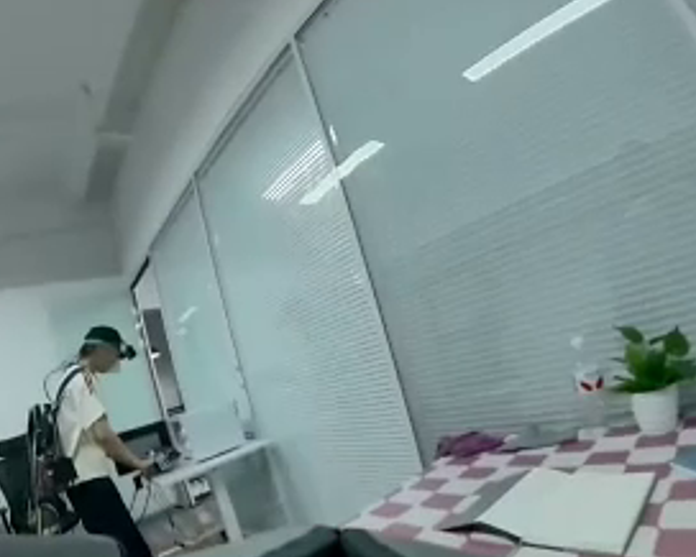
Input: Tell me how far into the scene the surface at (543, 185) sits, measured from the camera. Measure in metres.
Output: 0.90 metres
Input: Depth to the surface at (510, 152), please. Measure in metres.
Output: 0.95 metres
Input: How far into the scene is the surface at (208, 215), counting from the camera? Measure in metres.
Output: 2.18 metres
